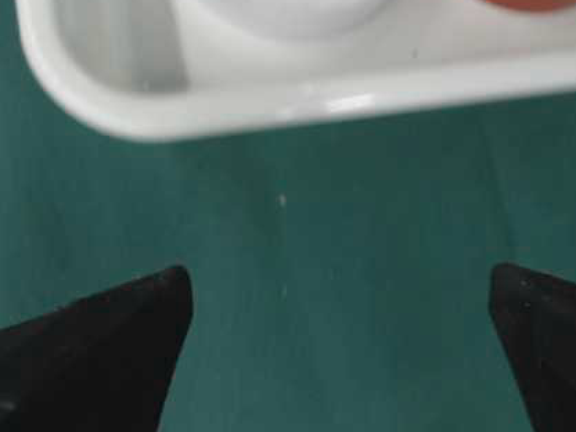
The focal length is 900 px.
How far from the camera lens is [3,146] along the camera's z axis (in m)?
0.256

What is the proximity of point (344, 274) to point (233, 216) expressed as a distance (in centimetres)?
3.6

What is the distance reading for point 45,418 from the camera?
94mm

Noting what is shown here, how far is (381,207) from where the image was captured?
26.6cm

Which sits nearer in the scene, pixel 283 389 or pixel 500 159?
pixel 283 389

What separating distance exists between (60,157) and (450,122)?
0.382ft

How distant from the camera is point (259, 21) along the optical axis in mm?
271

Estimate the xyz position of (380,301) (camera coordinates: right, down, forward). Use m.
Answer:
(0.027, 0.025, 0.258)

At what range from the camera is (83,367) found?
0.345 feet

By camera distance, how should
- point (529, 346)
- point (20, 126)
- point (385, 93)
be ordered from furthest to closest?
point (20, 126) > point (385, 93) > point (529, 346)

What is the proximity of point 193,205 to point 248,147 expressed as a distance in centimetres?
2.4

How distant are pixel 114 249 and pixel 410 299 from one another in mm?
86

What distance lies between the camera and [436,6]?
0.930ft

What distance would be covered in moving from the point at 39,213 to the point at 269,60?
0.266 feet

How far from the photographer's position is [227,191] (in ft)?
0.856

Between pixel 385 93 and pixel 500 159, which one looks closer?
pixel 385 93

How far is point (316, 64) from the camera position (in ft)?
0.897

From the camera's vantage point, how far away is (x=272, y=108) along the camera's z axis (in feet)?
0.734

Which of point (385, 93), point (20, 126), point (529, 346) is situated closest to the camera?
point (529, 346)

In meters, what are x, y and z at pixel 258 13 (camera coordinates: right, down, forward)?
(-0.009, -0.060, 0.270)

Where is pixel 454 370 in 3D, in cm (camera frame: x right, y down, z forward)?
(4.8, 4.4, 25.6)

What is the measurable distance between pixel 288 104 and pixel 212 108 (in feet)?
0.062
